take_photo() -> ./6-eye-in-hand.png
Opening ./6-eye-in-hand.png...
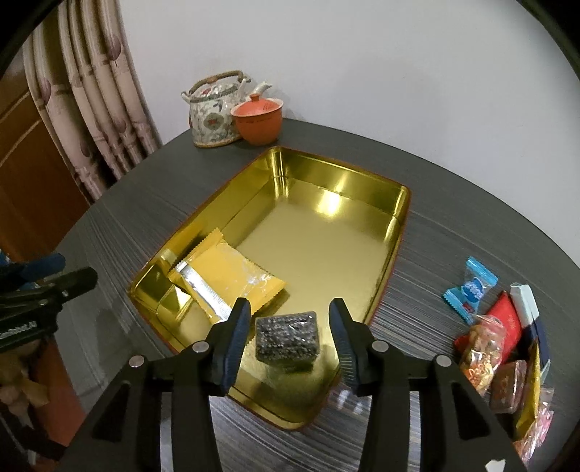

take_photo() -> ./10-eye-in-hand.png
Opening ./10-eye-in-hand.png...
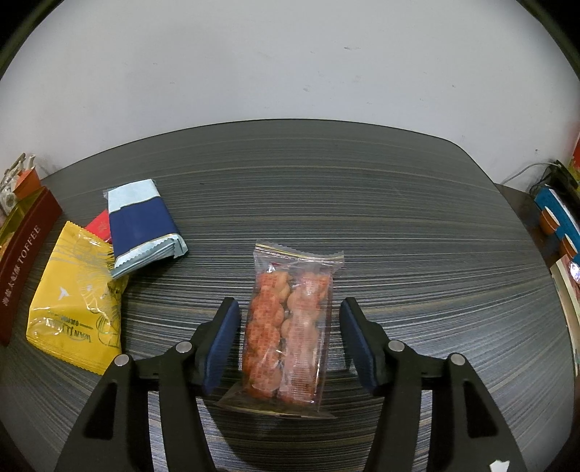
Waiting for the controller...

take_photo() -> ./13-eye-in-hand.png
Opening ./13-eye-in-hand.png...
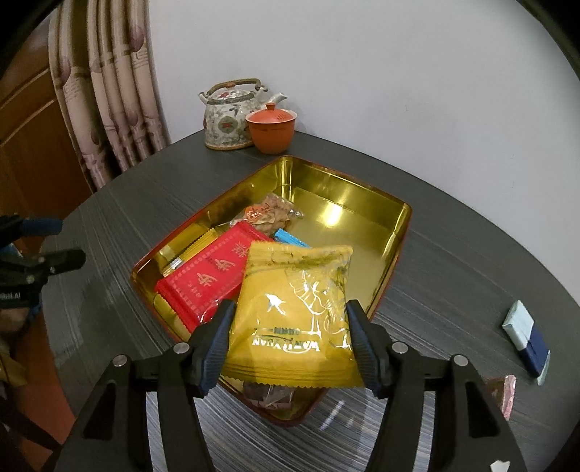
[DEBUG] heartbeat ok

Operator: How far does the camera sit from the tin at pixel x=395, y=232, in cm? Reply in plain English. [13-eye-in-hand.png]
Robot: That's 24.5 centimetres.
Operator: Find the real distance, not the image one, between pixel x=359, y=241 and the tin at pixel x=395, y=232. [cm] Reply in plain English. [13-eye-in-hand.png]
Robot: Best guess: 4.9 centimetres.
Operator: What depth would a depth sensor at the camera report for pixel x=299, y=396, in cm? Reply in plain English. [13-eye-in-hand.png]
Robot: Pixel x=299, y=396 sits about 11.0 centimetres away.
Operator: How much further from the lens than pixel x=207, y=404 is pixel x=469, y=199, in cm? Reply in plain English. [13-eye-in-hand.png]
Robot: Something like 15.9 centimetres.
